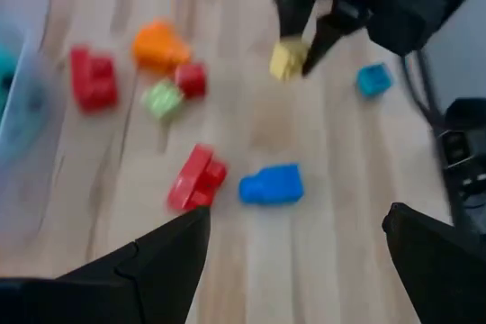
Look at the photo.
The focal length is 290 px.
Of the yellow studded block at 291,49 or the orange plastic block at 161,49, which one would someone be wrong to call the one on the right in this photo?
The orange plastic block.

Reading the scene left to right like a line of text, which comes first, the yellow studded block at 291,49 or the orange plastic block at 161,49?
The orange plastic block.

